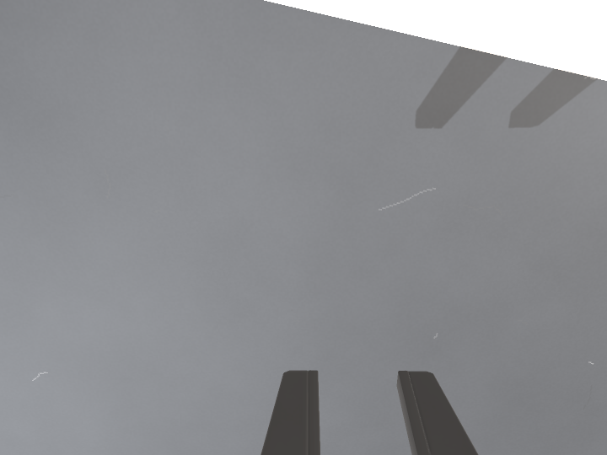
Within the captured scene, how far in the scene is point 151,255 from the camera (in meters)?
0.142

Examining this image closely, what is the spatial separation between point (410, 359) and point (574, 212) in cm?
6.3

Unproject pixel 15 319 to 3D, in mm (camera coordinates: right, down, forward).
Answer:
(-84, 27, 152)

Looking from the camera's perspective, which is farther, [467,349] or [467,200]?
[467,349]

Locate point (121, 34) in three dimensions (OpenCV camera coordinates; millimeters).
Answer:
(-41, -43, 116)

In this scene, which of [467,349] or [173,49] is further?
[467,349]

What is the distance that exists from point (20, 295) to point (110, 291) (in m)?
0.026

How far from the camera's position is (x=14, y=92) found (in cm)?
12.2

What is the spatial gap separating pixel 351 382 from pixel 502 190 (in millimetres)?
75

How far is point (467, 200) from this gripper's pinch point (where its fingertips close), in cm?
6.0

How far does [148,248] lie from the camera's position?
0.142m

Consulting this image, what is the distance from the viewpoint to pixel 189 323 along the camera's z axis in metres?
0.153

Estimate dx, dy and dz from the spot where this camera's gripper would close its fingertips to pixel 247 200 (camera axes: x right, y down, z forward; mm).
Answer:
(-25, -36, 35)

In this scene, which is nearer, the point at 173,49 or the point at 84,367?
the point at 173,49

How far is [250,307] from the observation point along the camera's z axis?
0.151 metres

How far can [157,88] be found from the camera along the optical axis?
0.122m

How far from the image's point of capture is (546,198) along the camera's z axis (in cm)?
13.5

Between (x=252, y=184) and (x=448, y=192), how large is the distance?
51mm

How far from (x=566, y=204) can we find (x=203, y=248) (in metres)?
0.097

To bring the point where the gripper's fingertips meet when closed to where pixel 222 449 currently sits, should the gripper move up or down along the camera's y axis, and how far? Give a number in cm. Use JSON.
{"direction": "down", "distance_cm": 4.7}

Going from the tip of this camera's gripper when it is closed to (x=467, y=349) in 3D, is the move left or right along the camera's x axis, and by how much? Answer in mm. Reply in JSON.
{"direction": "right", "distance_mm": 39}

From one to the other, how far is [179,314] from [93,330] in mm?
27

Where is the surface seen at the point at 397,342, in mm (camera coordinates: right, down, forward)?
(28, 35, 157)

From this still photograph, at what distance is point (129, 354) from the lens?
0.158 metres

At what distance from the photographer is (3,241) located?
0.460ft
